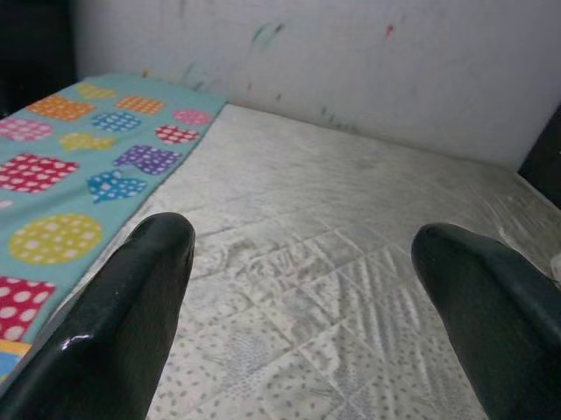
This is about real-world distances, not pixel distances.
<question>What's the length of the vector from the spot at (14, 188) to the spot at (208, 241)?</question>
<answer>0.387 m.</answer>
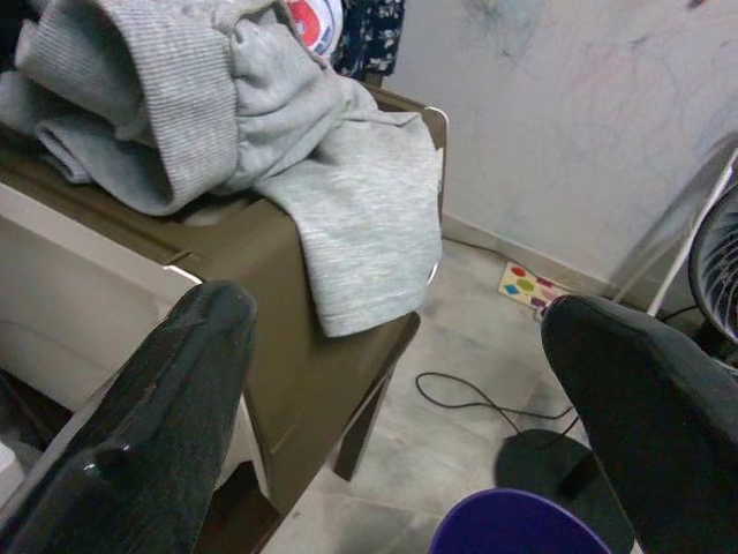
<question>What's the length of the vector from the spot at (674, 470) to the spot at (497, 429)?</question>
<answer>1.109 m.</answer>
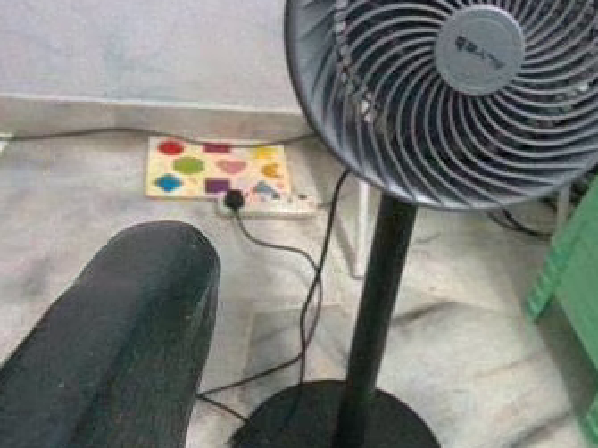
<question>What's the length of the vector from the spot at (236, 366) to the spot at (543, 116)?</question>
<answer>0.717 m.</answer>
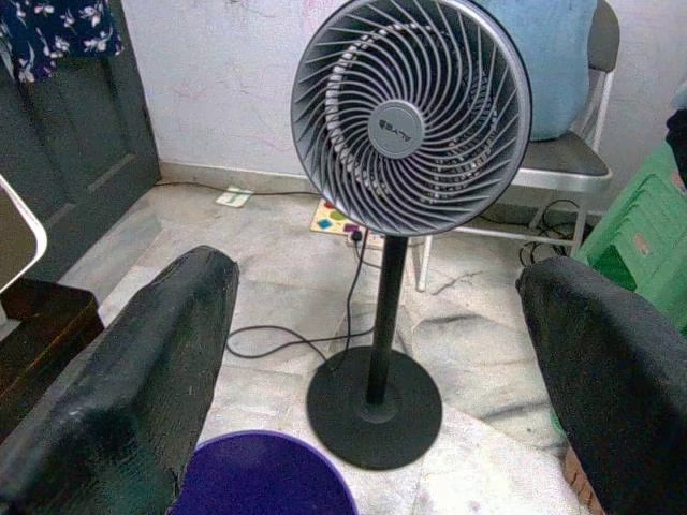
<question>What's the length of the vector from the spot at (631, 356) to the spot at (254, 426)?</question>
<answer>0.947 m.</answer>
